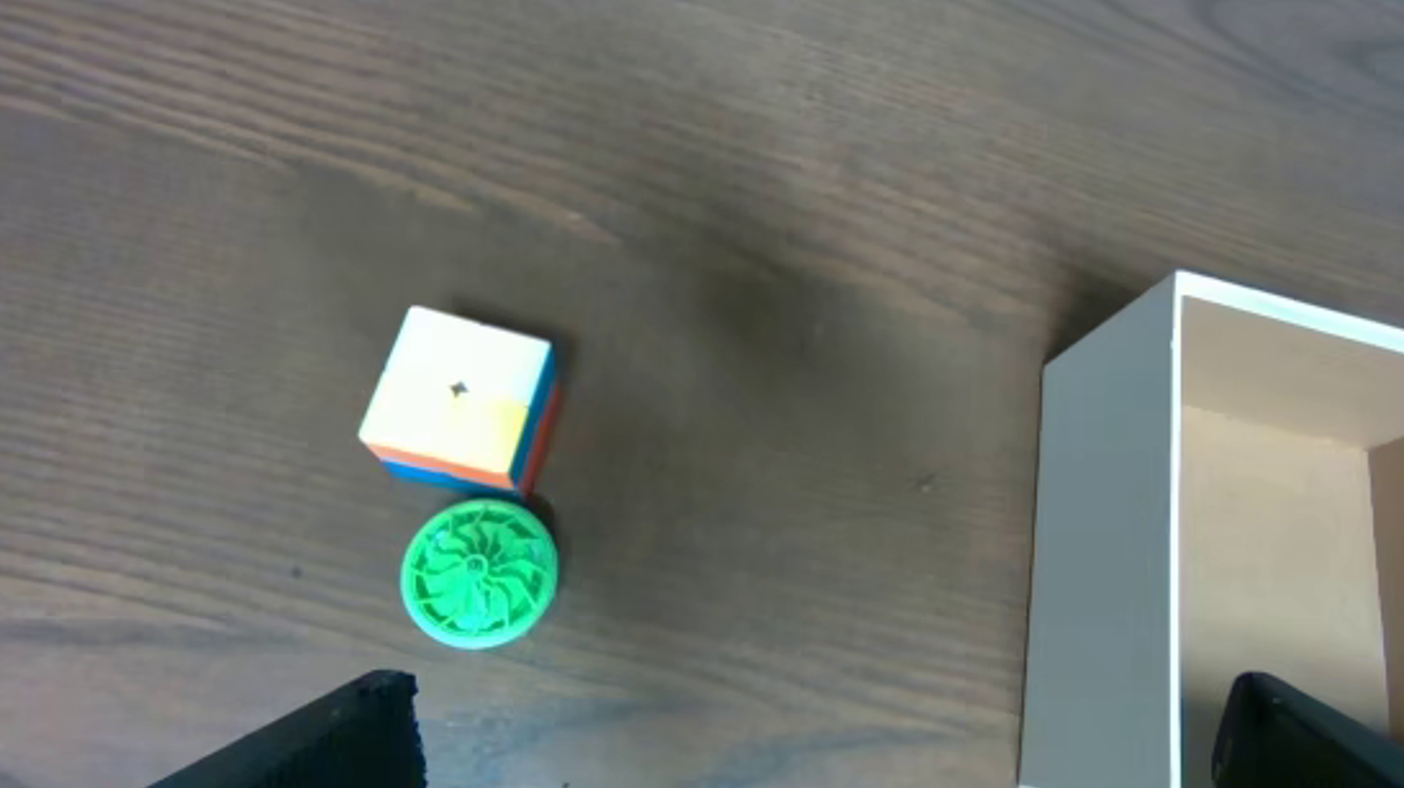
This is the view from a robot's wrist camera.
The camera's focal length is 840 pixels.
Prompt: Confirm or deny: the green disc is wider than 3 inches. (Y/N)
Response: N.

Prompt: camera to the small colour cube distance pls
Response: Maybe 10.9 inches.

